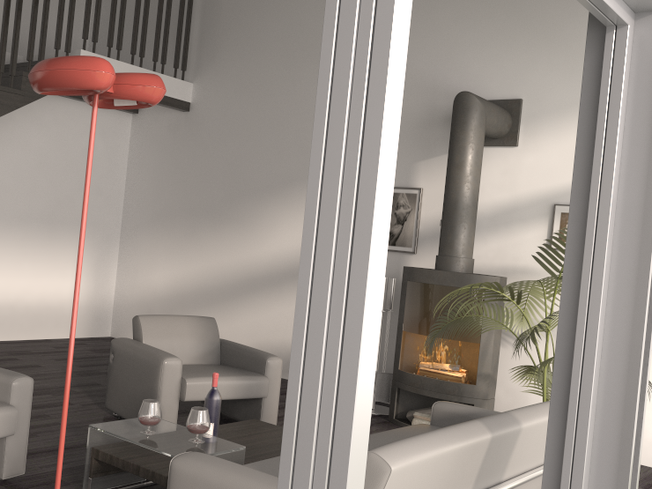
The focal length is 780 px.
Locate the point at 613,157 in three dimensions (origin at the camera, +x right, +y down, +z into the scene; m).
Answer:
(0.96, -0.29, 2.64)

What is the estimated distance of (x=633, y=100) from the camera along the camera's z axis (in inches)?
105

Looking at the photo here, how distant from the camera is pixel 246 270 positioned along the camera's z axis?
8.04m

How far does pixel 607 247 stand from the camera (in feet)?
8.66

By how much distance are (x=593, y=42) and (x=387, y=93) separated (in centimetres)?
169

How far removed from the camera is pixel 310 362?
4.61 feet

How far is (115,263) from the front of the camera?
9248 mm

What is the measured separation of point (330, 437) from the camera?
1.38m

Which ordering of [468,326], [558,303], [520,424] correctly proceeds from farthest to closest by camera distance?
[558,303], [468,326], [520,424]

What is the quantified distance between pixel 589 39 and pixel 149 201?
691cm

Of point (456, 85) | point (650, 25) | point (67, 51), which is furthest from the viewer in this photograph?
point (67, 51)

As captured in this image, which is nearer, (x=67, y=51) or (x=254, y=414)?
(x=254, y=414)

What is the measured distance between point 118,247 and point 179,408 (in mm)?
3838

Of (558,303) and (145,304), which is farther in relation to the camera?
(145,304)

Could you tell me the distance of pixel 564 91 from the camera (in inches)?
244

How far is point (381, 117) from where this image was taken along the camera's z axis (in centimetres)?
135

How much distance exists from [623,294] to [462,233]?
10.8 feet

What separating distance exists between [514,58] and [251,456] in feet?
13.5

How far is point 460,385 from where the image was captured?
580 cm

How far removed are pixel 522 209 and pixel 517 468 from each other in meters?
3.26

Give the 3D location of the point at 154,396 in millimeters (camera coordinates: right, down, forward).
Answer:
(-1084, 959, 4900)

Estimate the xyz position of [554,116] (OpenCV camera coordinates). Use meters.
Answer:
(1.80, -1.00, 6.22)
